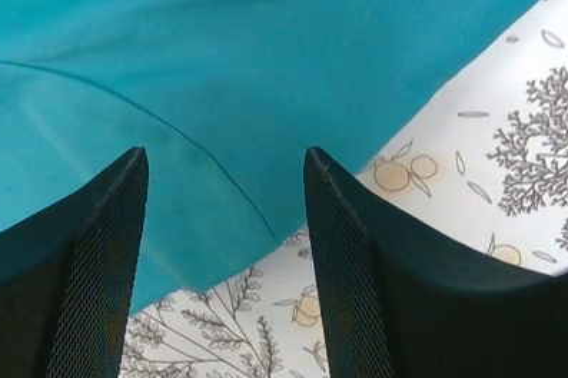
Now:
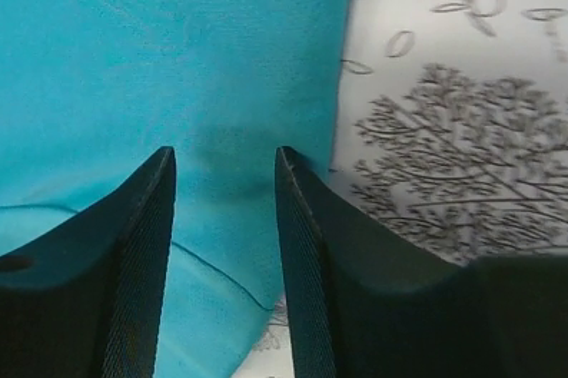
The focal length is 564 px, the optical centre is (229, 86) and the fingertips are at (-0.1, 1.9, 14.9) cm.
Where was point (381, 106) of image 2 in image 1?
[556, 75]
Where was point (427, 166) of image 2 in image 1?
out of view
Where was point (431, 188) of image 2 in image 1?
[564, 143]
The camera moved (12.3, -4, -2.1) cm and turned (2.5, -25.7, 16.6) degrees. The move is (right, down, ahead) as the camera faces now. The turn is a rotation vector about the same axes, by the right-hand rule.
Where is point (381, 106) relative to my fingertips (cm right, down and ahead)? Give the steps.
In image 1: (556, 75)
Lens distortion: small
Corrected for the turn = (556, 75) rotated by (-2.5, 25.7, -16.6) degrees = (1023, -91)
Disparity in x = 1023 - 381 = 642 px
Pixels from centre = 1023 - 229 = 794 px
Depth = (focal length · move right - pixels from centre · move ahead) / disparity = (564 · 12.3 - 794 · (-2.1)) / 642 = (6937.2 - (-1667.4)) / 642 = 8604.6 / 642 = 13.4 cm
Right of the camera = (x - centre x) · depth / focal length = (381 - 229) · 13.4 / 564 = 3.6 cm
Down from the camera = (y - centre y) · depth / focal length = (106 - 86) · 13.4 / 564 = 0.5 cm
From the fingertips = (right, down, depth) - fingertips = (3.6, 0.5, 13.4) - (-0.1, 1.9, 14.9) = (3.7, -1.4, -1.5) cm
Would the fingertips close on that exact spot? no
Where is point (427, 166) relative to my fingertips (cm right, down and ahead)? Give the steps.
In image 1: out of view, so can't triangulate
Depth by eye ≈ 13.1 cm
Right of the camera = (x - centre x) · depth / focal length = (427 - 229) · 13.1 / 564 = 4.6 cm
Down from the camera = (y - centre y) · depth / focal length = (166 - 86) · 13.1 / 564 = 1.9 cm
From the fingertips = (right, down, depth) - fingertips = (4.6, 1.9, 13.1) - (-0.1, 1.9, 14.9) = (4.7, 0.0, -1.8) cm
Would the fingertips close on that exact spot? maybe
